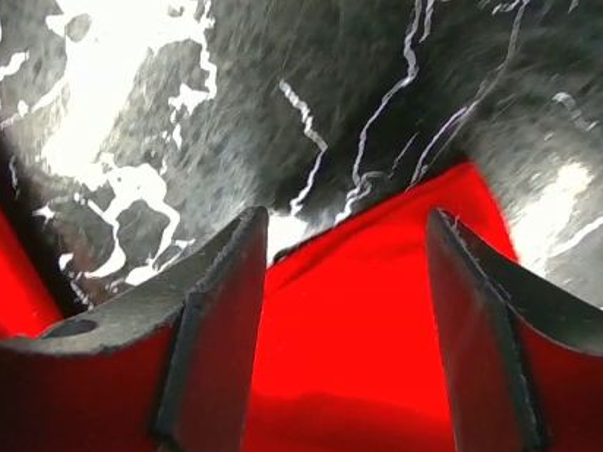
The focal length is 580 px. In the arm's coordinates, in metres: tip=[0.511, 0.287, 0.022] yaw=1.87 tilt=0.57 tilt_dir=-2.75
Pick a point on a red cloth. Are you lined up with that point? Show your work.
Red cloth: at (350, 410)
Where the gripper would land: (346, 207)
Gap right in the image ≈ 0.001 m
Gap up in the image ≈ -0.068 m
Image right, in the arm's axes = (cos(yaw), sin(yaw)) = (cos(1.87), sin(1.87)) = (-0.295, 0.956)
Image up, in the arm's axes = (-sin(yaw), cos(yaw)) = (-0.956, -0.295)
Move = gap right · image right + gap up · image up = 0.001 · (-0.295, 0.956) + (-0.068) · (-0.956, -0.295) = (0.065, 0.021) m
Target = tip + move = (0.511, 0.287) + (0.065, 0.021) = (0.576, 0.308) m
Distance to move = √(0.065² + 0.021²) = 0.068 m
Lined up (within 0.02 m)? 0.068 ≥ 0.02, so no
